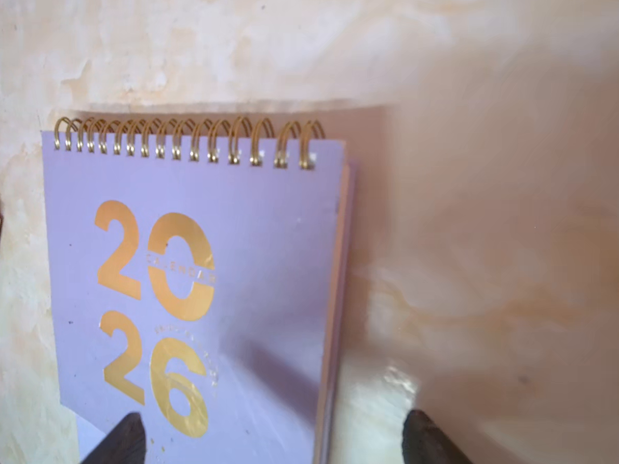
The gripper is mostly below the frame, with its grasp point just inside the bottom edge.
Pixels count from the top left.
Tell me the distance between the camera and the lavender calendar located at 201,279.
~12.0 cm
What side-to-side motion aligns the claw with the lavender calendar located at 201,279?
2.4 cm to the left
